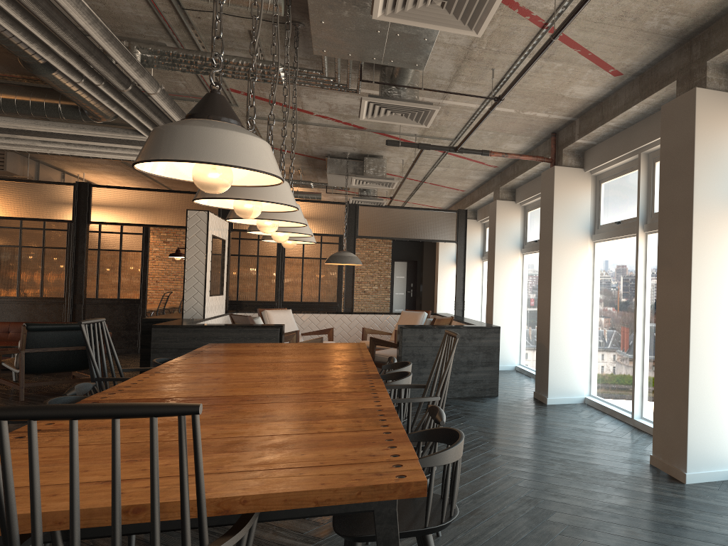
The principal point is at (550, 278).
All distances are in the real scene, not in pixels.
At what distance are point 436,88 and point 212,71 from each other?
4.01 m

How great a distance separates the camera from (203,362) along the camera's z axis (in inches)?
137

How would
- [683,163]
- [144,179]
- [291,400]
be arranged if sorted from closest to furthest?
[291,400]
[683,163]
[144,179]

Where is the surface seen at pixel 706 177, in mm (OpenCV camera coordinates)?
(1052, -692, 4031)

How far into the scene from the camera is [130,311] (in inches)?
402

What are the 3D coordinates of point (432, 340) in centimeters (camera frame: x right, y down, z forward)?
(-136, 71, 675)

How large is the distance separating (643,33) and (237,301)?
30.8 feet

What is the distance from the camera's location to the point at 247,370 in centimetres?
319

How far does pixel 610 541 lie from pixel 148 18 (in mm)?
4603

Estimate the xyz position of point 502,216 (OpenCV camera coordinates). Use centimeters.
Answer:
(-77, -98, 931)

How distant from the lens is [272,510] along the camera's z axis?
1.34 meters

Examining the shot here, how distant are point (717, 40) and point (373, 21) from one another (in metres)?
2.23

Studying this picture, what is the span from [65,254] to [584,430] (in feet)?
32.0

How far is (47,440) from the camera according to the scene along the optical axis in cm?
172

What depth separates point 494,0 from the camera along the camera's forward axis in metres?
2.97

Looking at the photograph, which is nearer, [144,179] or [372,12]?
[372,12]

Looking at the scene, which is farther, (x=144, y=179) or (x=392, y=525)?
(x=144, y=179)

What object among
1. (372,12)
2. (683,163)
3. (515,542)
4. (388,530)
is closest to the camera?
(388,530)

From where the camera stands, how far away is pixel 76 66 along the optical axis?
407cm

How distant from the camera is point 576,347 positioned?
6704 millimetres

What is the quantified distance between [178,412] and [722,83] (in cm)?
390

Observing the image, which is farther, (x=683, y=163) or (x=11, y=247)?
(x=11, y=247)

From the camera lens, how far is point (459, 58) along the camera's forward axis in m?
4.73
